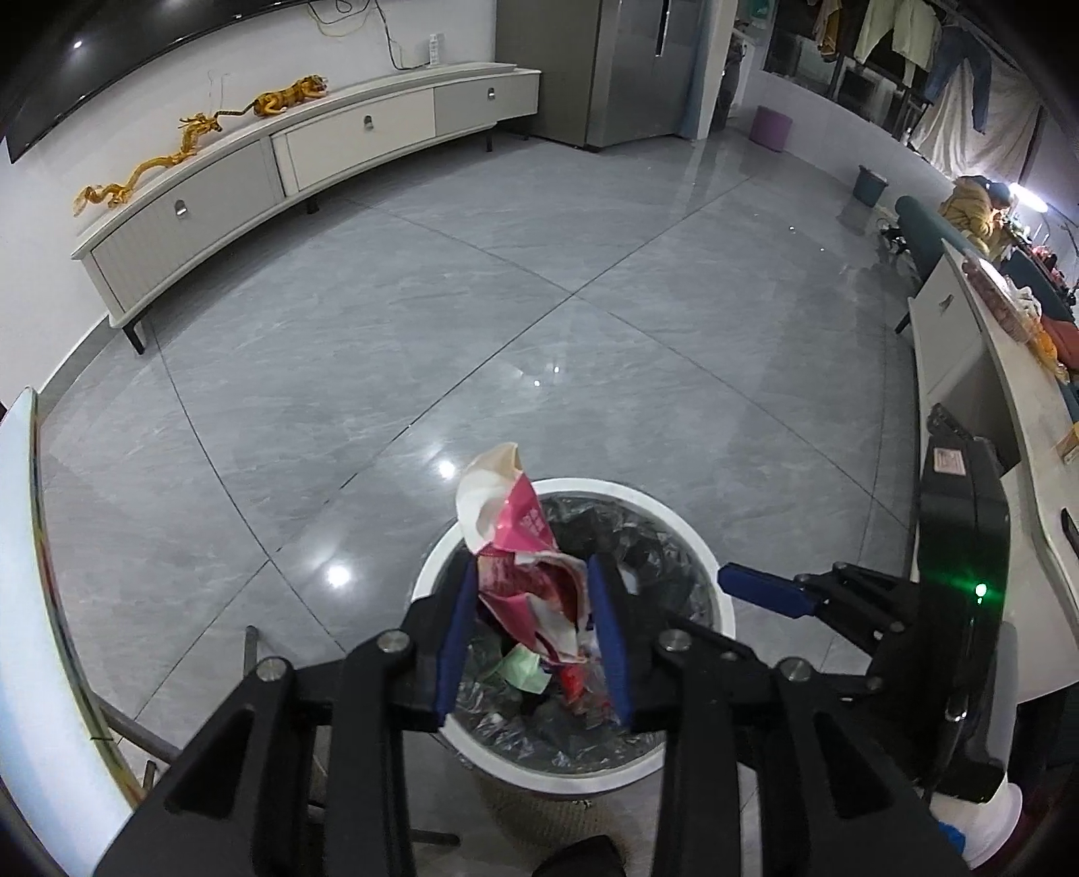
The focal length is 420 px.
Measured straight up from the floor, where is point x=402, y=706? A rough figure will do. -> 49 centimeters
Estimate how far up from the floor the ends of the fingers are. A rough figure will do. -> 43 centimeters
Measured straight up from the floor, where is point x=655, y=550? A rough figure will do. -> 26 centimeters
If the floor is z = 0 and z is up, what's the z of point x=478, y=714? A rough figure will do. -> 26 centimeters
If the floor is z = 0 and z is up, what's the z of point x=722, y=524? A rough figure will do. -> 0 centimeters
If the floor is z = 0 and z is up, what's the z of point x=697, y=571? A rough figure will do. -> 27 centimeters
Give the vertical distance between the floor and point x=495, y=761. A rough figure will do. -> 27 centimeters
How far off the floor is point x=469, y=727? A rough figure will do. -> 26 centimeters
